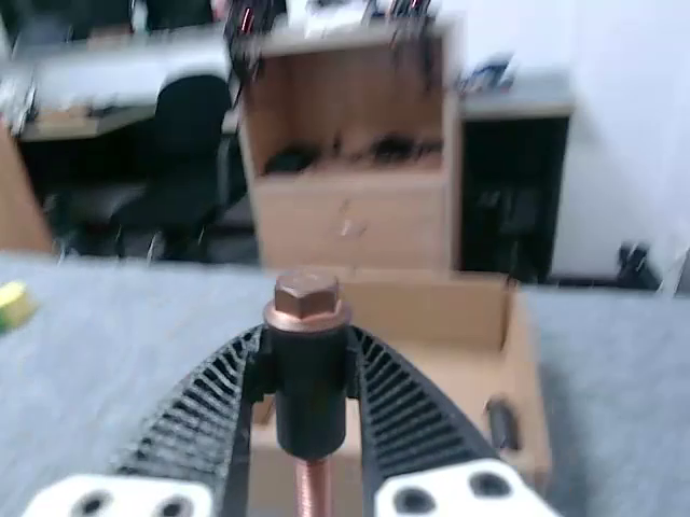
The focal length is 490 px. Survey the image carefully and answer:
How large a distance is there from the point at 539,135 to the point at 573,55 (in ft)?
0.795

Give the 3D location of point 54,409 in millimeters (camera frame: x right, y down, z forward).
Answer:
(-246, 136, 425)

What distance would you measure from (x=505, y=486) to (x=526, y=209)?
150.9cm

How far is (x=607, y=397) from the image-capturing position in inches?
13.08

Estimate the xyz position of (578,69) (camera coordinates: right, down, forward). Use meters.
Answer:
(0.651, -0.497, 1.332)

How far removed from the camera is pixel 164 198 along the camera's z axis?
1.685m

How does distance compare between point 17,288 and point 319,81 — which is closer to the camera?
point 17,288

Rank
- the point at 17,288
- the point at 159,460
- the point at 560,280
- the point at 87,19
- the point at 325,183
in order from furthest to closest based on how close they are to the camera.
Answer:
the point at 87,19 → the point at 560,280 → the point at 325,183 → the point at 17,288 → the point at 159,460

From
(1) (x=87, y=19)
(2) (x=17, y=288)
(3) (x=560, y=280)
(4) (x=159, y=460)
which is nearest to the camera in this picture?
(4) (x=159, y=460)

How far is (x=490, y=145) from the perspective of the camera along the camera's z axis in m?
1.425

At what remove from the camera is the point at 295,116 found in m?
1.441

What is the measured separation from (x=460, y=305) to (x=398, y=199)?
0.746 metres

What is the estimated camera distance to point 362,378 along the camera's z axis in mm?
106

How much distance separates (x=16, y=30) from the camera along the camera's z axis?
6.442 ft

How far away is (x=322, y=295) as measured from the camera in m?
0.120

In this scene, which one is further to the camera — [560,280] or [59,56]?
[59,56]

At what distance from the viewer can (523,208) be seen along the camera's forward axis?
4.853 ft

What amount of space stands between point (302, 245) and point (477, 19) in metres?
0.872

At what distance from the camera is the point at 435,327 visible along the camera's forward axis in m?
0.419

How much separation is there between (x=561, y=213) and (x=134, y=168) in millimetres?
1579

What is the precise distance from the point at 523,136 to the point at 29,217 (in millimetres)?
1574

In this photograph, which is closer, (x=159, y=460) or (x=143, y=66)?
(x=159, y=460)

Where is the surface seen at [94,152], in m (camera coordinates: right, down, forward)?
(-0.980, -0.405, 1.979)
